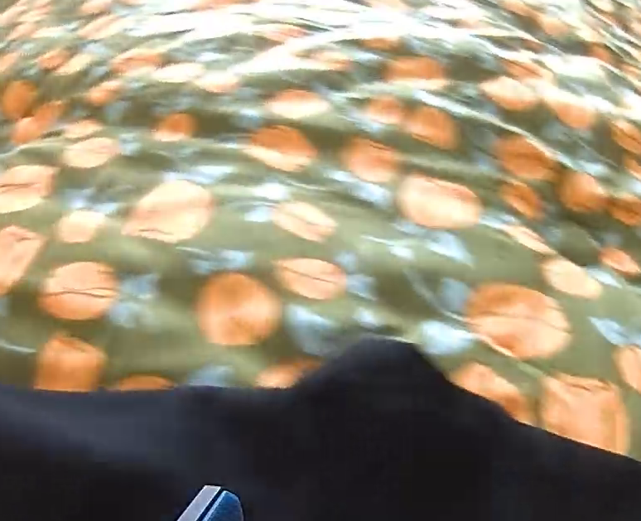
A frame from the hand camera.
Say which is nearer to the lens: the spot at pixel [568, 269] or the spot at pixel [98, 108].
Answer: the spot at pixel [568, 269]
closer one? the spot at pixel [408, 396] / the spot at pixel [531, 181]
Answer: the spot at pixel [408, 396]
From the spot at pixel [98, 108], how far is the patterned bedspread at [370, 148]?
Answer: 19.6 cm
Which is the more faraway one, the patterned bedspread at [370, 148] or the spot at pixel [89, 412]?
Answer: the patterned bedspread at [370, 148]
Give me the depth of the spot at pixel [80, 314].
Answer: 21.7 cm
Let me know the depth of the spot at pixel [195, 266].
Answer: 23.7 cm
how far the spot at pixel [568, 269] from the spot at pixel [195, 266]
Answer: 20.2 cm
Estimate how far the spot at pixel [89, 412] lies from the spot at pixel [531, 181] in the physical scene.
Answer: 28.5 cm
